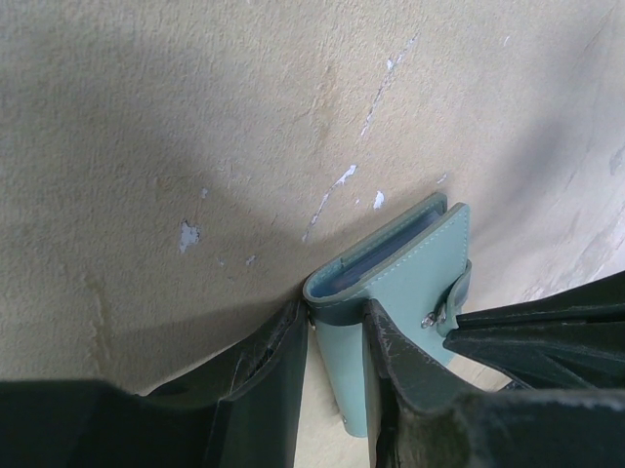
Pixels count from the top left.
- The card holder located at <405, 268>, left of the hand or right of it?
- right
